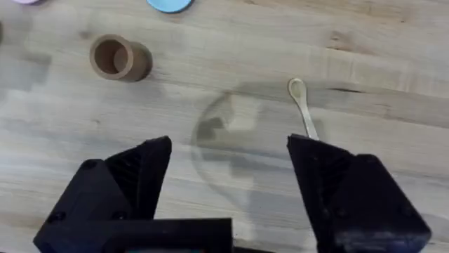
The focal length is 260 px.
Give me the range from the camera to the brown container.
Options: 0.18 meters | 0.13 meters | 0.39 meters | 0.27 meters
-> 0.39 meters
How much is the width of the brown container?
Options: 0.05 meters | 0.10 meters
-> 0.05 meters
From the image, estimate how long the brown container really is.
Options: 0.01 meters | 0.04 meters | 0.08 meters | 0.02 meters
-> 0.08 meters
